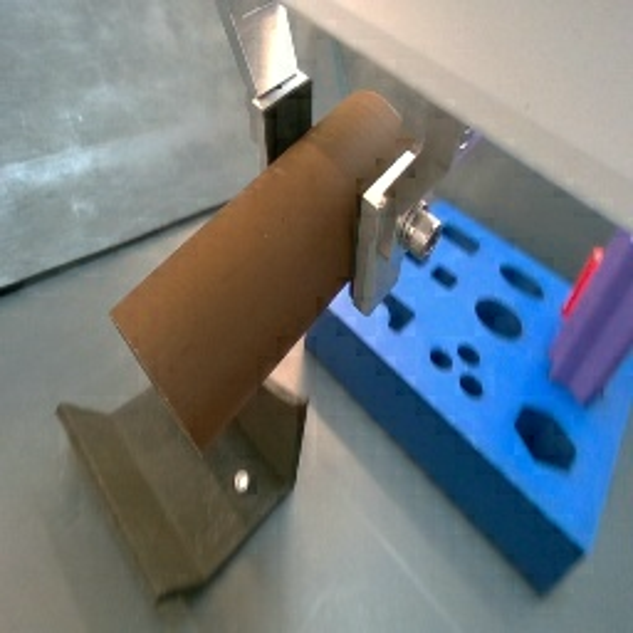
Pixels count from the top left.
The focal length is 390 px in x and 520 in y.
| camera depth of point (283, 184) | 11.5 centimeters. |
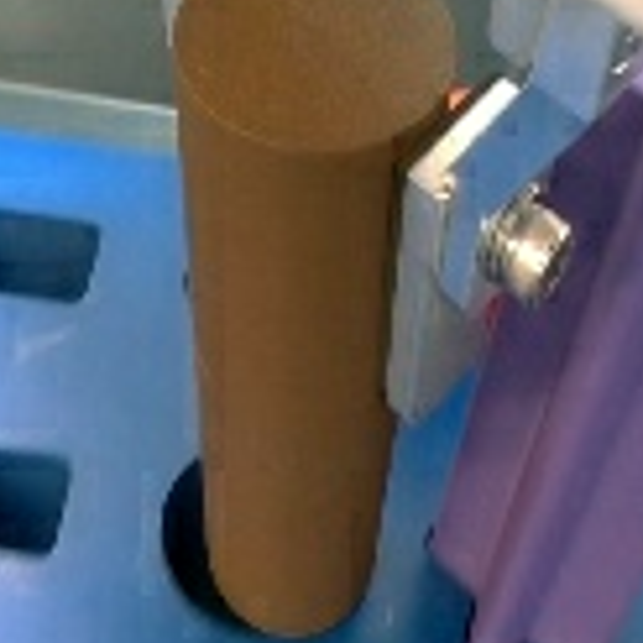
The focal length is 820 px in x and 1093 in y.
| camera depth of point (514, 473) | 16.6 centimeters. |
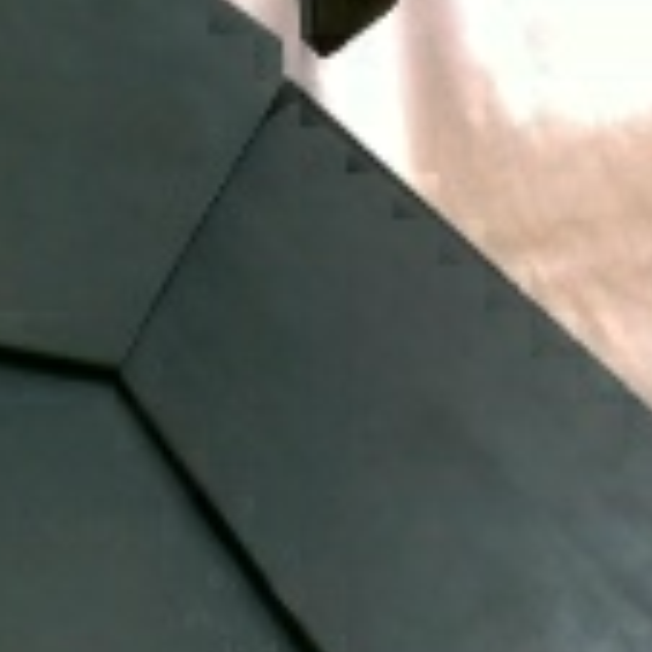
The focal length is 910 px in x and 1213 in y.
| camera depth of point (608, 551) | 42.4 centimeters. |
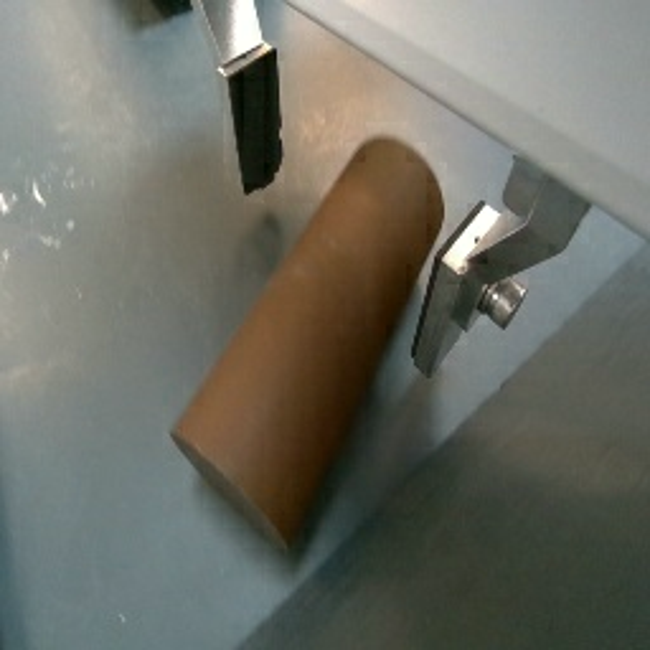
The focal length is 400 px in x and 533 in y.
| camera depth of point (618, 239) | 17.0 centimeters. |
